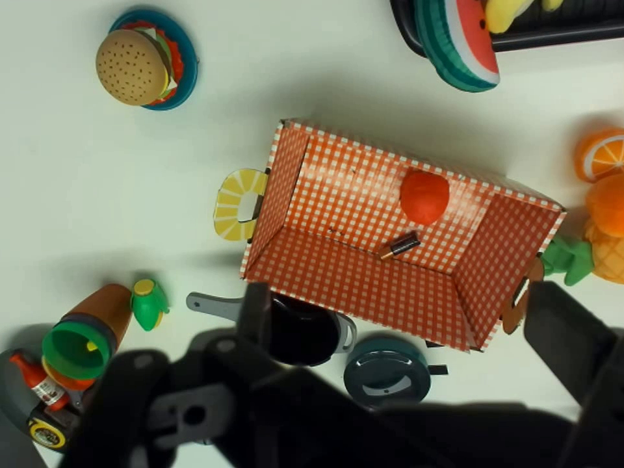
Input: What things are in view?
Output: A checked box holding a round red toy and a battery, surrounded by a toy burger, toy fruit, toy cookware, stacked cups and other small items.
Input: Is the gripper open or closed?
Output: It is open.
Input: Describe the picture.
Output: A robot gripper is above a white surface with an open red-and-white checked box in the middle and toy food and cookware scattered around it.
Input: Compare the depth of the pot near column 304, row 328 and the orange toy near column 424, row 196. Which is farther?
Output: pot
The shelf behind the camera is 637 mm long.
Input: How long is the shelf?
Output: The shelf is 637 mm long.
